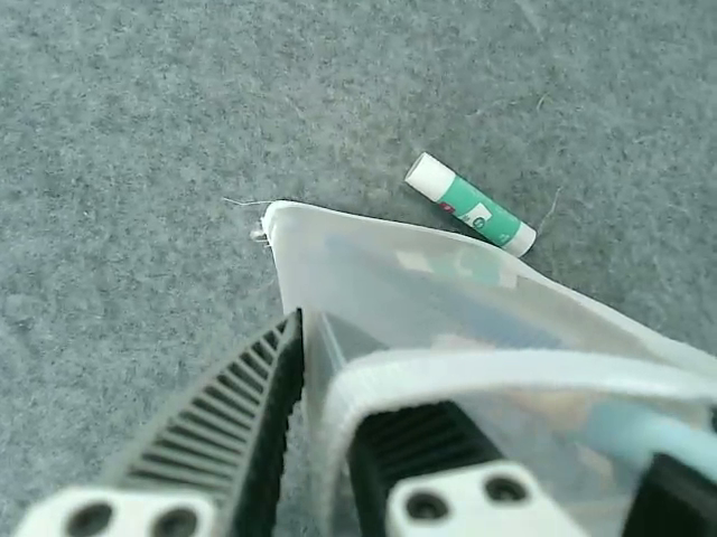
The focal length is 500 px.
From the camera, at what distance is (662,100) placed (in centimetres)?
28.8

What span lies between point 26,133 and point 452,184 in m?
0.21

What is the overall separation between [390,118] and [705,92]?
187mm

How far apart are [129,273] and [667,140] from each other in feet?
0.99

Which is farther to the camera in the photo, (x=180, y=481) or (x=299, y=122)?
(x=299, y=122)

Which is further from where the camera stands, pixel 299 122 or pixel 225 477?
pixel 299 122

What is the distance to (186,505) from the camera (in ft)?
0.23

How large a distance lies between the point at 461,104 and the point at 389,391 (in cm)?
21.8

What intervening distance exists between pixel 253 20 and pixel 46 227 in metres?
0.15

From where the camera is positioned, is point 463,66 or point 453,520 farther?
point 463,66

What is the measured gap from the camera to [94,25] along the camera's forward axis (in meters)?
0.26

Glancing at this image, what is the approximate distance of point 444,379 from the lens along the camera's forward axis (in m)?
0.10

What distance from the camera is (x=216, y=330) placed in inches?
10.25

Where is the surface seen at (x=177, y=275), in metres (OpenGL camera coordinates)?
(-0.092, -0.001, -0.259)

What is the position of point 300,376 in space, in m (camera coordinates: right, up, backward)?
(-0.014, -0.026, -0.125)

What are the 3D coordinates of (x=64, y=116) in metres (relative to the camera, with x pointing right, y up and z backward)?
(-0.147, 0.079, -0.255)

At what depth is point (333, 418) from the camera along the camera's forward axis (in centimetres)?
10.1

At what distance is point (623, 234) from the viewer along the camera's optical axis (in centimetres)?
28.3

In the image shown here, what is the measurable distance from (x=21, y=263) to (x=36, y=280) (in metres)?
0.01

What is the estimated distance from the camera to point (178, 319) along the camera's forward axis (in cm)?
25.8

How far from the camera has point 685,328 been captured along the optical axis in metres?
0.29
